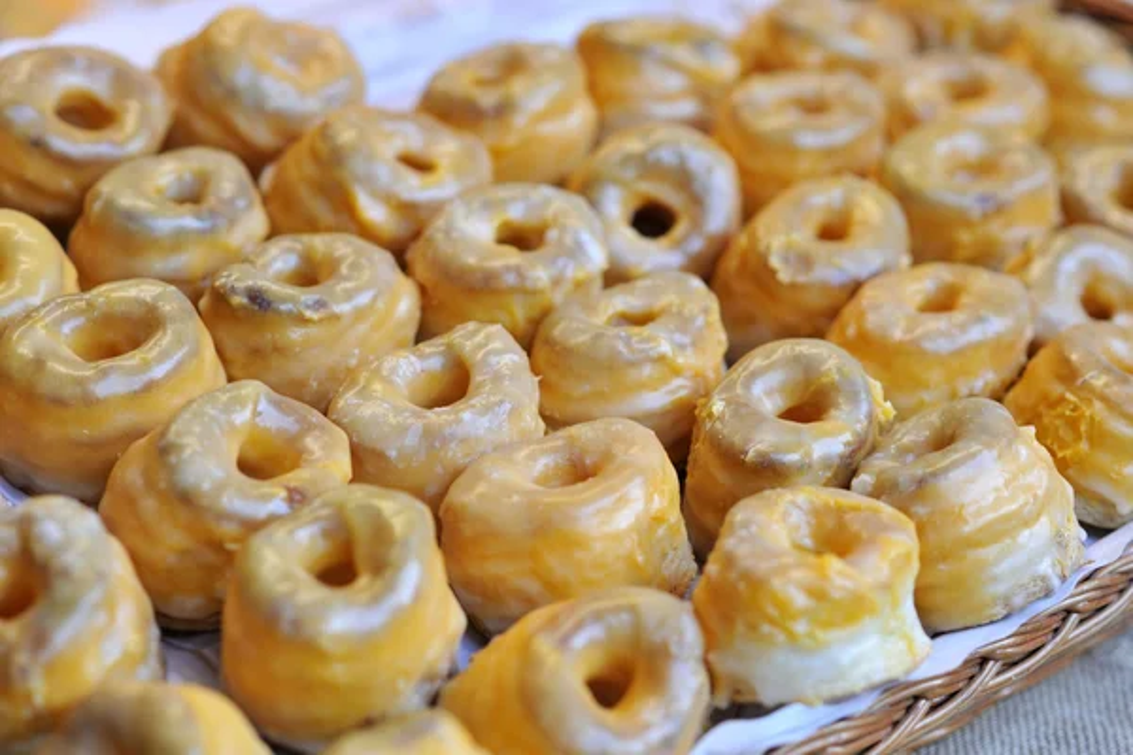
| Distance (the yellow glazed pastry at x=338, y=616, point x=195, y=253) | 20 cm |
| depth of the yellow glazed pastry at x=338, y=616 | 52 cm |
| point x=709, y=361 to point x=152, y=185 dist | 21 cm |
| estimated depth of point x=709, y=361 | 66 cm |
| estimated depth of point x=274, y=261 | 66 cm |
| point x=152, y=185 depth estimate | 68 cm |
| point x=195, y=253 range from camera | 66 cm |
